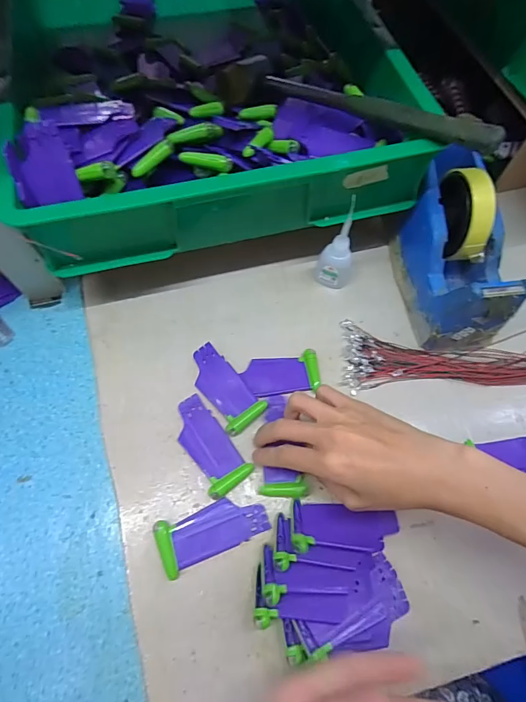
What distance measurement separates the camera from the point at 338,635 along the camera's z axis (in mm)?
284

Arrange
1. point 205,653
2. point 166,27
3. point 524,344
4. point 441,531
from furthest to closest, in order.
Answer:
point 166,27 → point 524,344 → point 441,531 → point 205,653

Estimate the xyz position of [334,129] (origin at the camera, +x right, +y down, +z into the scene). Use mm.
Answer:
(68, -212, 370)

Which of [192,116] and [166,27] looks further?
[166,27]

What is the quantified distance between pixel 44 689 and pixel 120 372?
0.796 ft

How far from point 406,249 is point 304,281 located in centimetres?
11.1

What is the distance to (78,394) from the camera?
0.365 m

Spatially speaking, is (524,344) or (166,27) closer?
(524,344)

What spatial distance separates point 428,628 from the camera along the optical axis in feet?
0.987

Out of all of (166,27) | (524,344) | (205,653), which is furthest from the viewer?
(166,27)

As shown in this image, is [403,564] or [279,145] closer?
[403,564]

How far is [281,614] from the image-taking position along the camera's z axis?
28.9cm

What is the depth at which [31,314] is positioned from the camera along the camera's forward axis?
0.392 meters

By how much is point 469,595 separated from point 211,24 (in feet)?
2.244

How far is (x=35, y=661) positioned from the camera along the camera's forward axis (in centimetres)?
28.4

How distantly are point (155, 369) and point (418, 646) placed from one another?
0.316 m

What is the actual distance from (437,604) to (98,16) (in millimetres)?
738

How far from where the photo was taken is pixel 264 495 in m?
0.337

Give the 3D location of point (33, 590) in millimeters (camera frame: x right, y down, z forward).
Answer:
(-180, 187, 302)

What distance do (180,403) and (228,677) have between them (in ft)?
0.701

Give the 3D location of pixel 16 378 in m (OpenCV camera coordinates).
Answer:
(-0.236, 0.026, 0.369)

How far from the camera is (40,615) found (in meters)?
0.295

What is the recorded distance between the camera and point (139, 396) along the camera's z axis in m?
0.366
